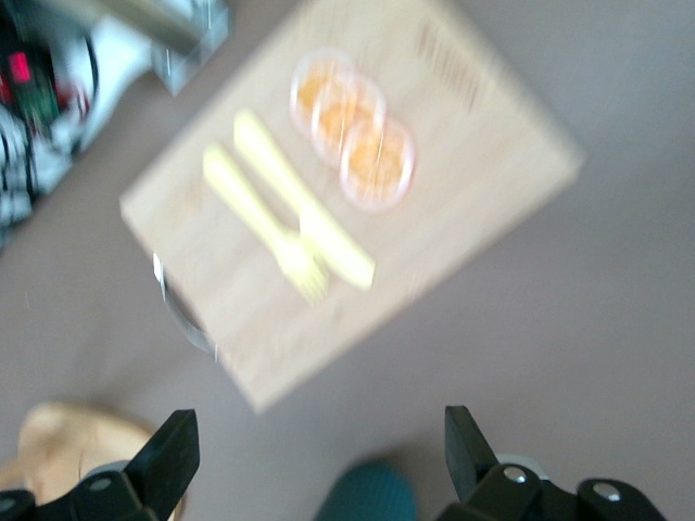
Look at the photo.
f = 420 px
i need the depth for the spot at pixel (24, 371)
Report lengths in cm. Roughly 48.1 cm from the viewpoint.
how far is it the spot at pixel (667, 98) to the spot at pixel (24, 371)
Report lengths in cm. 66.8 cm or so.
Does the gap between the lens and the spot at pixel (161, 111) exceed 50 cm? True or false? False.
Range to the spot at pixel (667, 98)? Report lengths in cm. Around 28.2 cm.
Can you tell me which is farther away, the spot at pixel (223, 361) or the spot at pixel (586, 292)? The farther one is the spot at pixel (223, 361).
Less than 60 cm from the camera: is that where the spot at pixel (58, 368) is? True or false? True.
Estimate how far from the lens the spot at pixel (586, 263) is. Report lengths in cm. Close to 30.5 cm.
